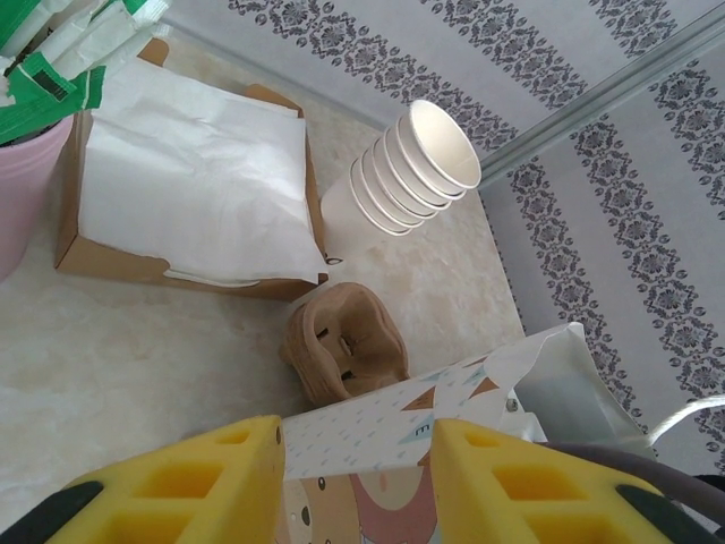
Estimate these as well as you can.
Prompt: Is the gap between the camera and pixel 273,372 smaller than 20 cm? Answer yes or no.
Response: no

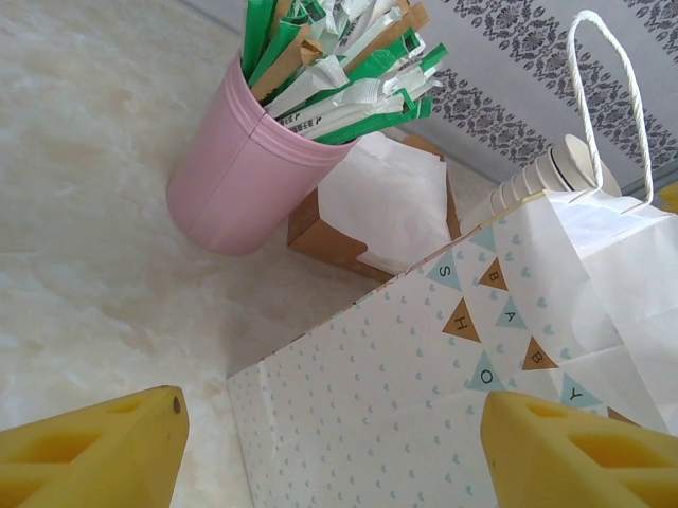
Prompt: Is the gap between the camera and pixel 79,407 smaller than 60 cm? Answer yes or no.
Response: yes

